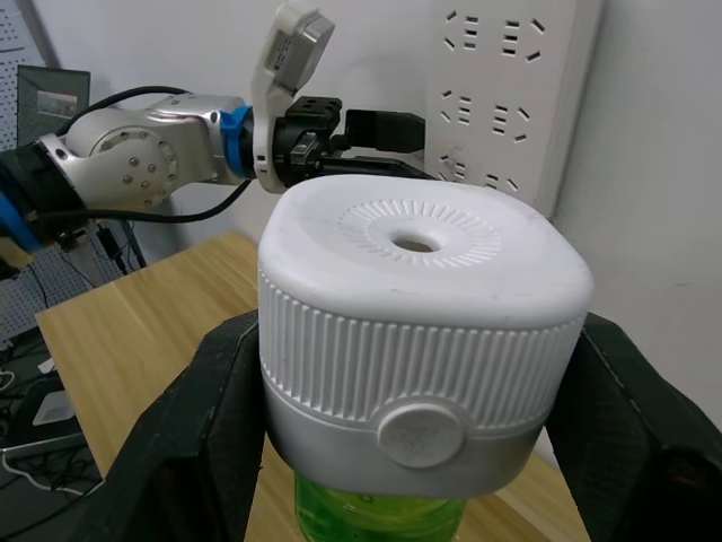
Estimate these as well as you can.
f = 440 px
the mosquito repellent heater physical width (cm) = 5.0
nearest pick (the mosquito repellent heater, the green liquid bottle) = mosquito repellent heater
